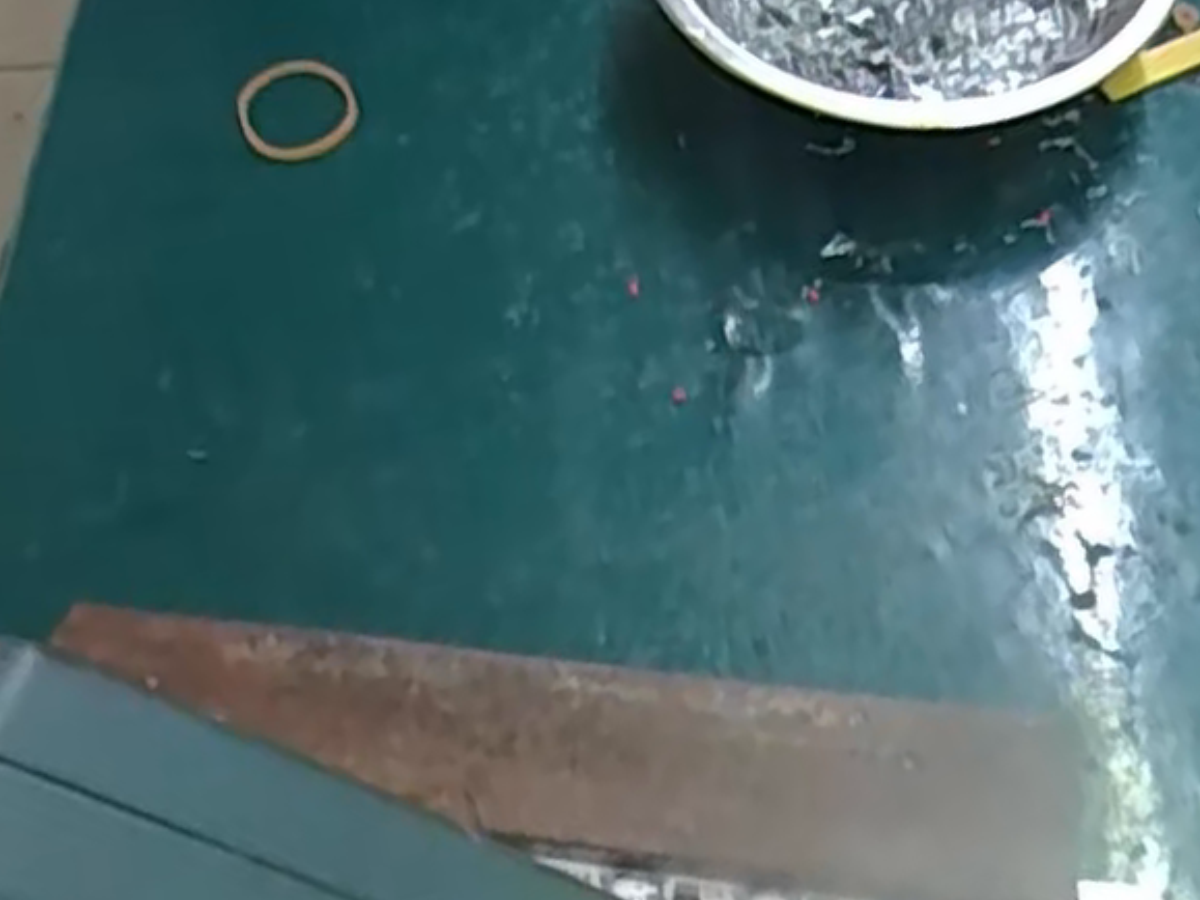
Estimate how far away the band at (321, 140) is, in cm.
36.5
